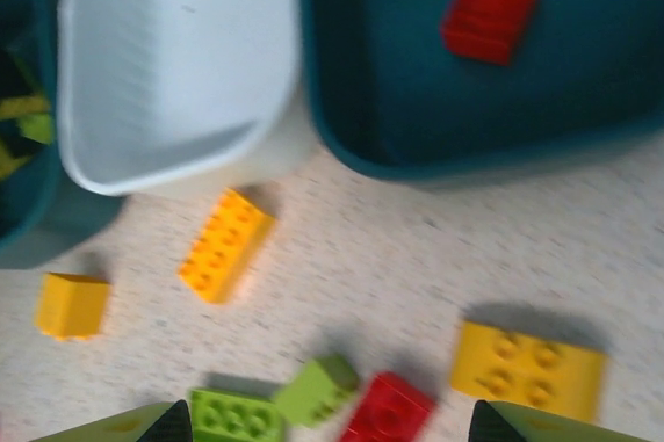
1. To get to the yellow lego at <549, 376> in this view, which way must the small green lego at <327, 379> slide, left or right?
right
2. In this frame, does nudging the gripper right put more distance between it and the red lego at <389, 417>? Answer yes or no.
No.
